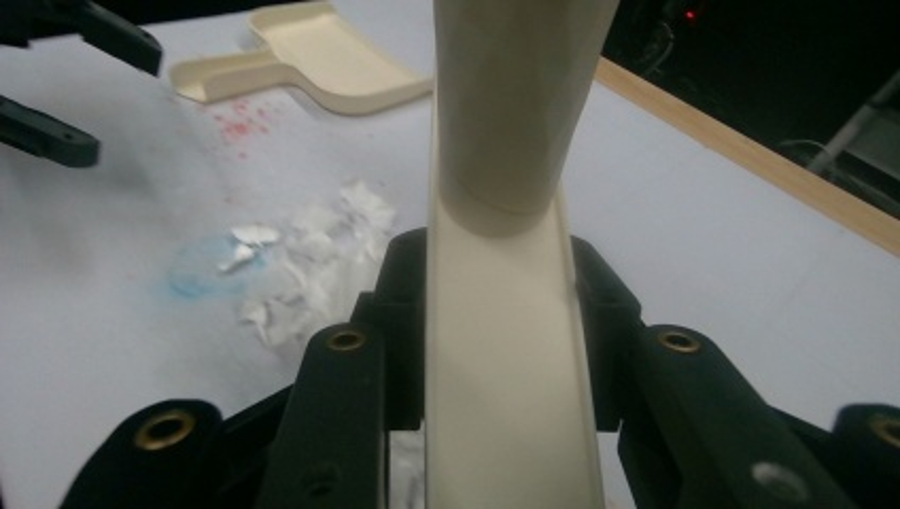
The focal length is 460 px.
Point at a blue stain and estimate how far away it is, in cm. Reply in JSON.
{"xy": [198, 281], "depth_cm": 24.3}
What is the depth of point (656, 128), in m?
0.413
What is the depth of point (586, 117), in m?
0.409
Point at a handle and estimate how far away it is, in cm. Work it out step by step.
Location: (211, 79)
Edges: (174, 85), (287, 68)
Apparent size = sqrt((287 - 174)**2 + (85 - 68)**2) = 114 px
Actual size ~ 8.4 cm
Depth = focal length * actual size / apparent size = 460 * 8.4 / 114 = 33.9 cm
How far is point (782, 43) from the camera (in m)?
1.437
